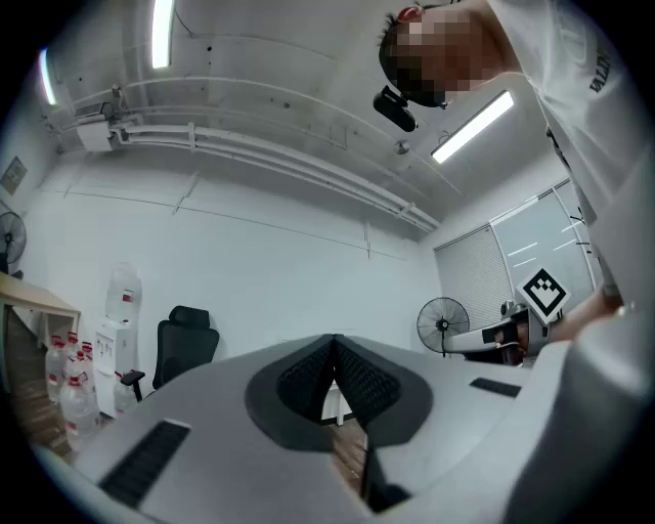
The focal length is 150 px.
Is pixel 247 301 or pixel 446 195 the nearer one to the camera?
pixel 247 301

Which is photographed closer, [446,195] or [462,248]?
[462,248]

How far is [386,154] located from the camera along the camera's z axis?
7.223 feet

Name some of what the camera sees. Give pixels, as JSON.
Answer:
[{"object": "chair", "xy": [185, 343]}]

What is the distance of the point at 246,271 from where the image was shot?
1355 mm

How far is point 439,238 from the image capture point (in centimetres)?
240.0

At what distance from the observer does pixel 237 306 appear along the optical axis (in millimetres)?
1229

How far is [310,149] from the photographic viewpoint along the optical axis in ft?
6.490

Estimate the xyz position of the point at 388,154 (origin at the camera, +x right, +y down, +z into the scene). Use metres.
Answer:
(0.967, -1.796, 2.193)

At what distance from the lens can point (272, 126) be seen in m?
1.577

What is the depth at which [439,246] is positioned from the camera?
7.773 feet

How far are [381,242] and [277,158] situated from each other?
1.812m

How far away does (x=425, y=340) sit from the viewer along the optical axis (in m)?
1.752

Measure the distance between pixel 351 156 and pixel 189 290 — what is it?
2.614 meters

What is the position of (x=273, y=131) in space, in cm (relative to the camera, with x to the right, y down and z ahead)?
(-77.3, -176.3, 166.0)

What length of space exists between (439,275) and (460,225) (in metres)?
0.915

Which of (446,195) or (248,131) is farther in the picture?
(446,195)

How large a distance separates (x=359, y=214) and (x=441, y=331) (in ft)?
6.881
